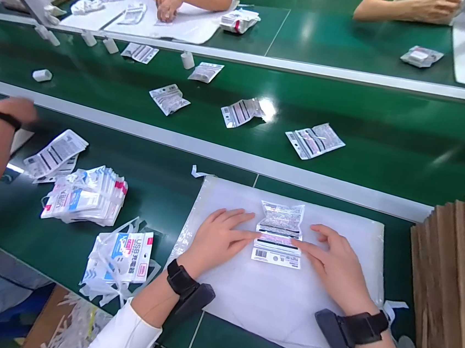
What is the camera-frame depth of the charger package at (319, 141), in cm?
55.9
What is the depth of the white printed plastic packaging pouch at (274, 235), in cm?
42.2
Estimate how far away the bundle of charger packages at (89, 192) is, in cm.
47.5
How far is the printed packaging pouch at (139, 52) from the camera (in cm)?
85.7
